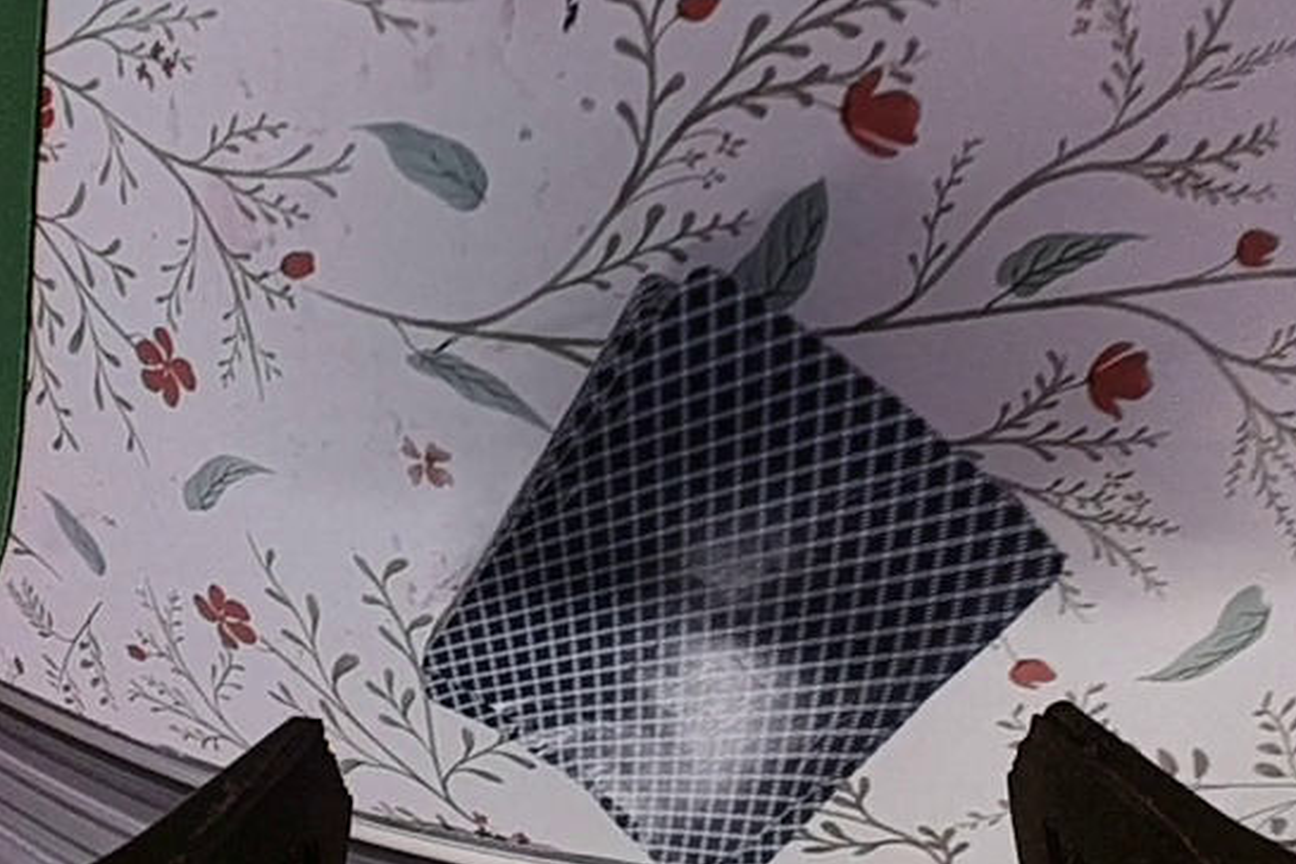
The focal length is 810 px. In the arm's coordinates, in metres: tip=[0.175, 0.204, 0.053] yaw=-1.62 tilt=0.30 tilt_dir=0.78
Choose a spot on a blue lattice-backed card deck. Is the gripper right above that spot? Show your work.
Blue lattice-backed card deck: at (746, 560)
Where the gripper would land: (707, 682)
Offset right in the image ~ 0.005 m
Offset up in the image ~ 0.020 m
Image right, in the arm's axes = (cos(yaw), sin(yaw)) = (cos(-1.62), sin(-1.62)) = (-0.049, -0.999)
Image up, in the arm's axes = (-sin(yaw), cos(yaw)) = (0.999, -0.049)
Move = offset right * image right + offset up * image up = 0.005 * (-0.049, -0.999) + 0.020 * (0.999, -0.049) = (0.020, -0.006) m
Target = tip + move = (0.175, 0.204) + (0.020, -0.006) = (0.195, 0.198) m
Length of the move = sqrt(0.020**2 + (-0.006)**2) = 0.021 m
Lined up (within 0.02 m)? 0.021 >= 0.02, so no
